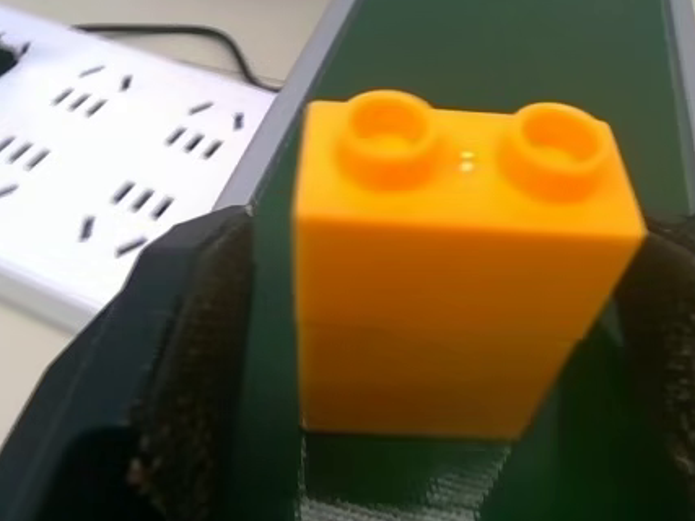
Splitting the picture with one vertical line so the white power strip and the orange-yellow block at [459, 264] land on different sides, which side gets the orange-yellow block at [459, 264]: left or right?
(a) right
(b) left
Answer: (a) right
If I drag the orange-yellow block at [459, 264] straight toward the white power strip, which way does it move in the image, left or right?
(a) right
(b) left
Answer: (b) left
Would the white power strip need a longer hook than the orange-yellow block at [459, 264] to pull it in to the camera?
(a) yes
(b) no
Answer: (a) yes
